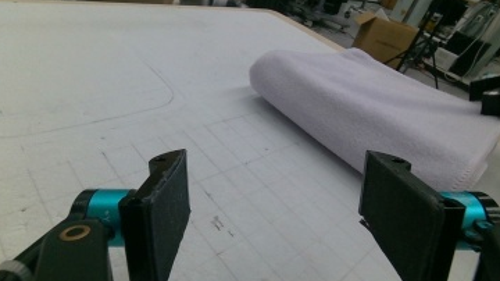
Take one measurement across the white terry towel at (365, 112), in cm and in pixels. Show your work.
True size ≈ 19.0 cm
Edges: (253, 65), (485, 163)
Size in the image = √((485 − 253)² + (163 − 65)²) = 252 px
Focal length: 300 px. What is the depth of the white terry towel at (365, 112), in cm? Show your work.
Distance = focal length × true size / size in the image = 300 × 19.0 / 252 = 22.6 cm
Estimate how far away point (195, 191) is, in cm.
18.2
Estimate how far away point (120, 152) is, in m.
0.191
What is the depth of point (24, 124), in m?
0.188
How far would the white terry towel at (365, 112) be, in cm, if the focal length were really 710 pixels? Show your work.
Distance = focal length × true size / size in the image = 710 × 19.0 / 252 = 53.5 cm
